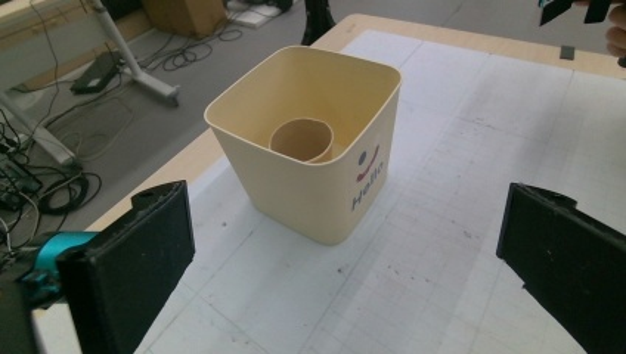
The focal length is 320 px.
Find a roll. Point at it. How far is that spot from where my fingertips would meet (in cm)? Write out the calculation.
Where the fingertips would meet: pixel (340, 198), depth ≈ 11.4 cm
Roll: pixel (301, 139), depth ≈ 39.1 cm
Forward = object depth - fingertip depth = 39.1 - 11.4 = 27.7 cm
Right of the fingertips ≈ -2.3 cm
Down from the fingertips ≈ -5.3 cm
Distance = sqrt(forward^2 + right^2 + down^2) = sqrt(27.7^2 + (-2.3)^2 + (-5.3)^2) = 28.3 cm
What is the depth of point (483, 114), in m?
0.473
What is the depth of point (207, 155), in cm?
50.4
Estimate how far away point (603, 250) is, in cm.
6.4
